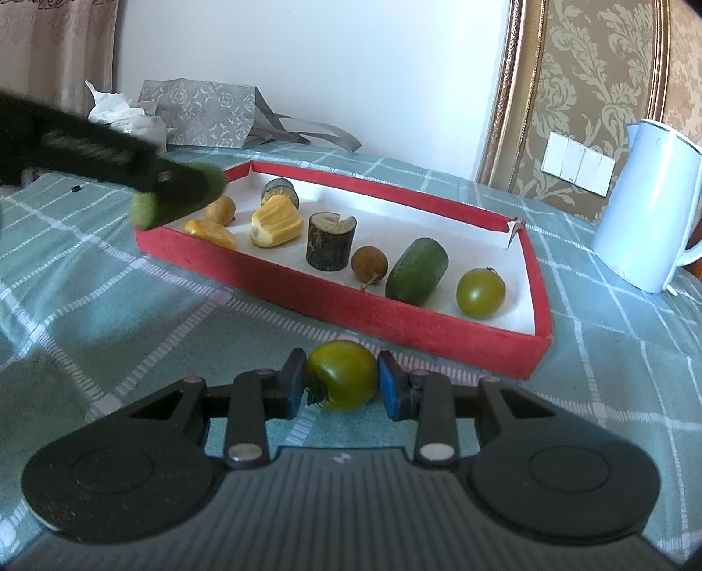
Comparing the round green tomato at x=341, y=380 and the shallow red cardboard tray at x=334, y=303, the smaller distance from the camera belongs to the round green tomato.
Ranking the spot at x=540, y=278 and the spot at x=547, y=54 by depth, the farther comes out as the spot at x=547, y=54.
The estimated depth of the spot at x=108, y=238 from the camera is 0.253m.
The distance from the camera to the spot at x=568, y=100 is 0.475m.
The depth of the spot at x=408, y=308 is 0.170m.
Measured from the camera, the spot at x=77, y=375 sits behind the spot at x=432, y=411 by 0.061m.
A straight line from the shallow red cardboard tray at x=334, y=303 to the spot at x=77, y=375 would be 0.159m long.
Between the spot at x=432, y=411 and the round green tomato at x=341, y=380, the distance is 0.056m.
